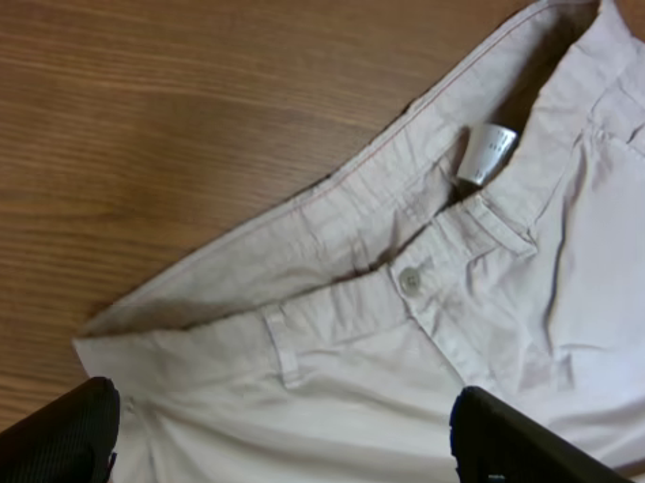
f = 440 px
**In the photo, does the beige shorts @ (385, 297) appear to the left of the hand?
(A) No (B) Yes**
A

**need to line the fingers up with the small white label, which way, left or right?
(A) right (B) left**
A

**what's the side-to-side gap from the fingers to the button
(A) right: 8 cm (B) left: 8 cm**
A

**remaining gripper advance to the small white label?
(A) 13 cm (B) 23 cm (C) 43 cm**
B

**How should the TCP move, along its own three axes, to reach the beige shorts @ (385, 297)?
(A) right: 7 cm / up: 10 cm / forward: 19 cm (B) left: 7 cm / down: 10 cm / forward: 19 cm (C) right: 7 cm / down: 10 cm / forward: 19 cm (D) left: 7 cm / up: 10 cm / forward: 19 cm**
C

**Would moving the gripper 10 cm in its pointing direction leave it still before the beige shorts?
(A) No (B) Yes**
B

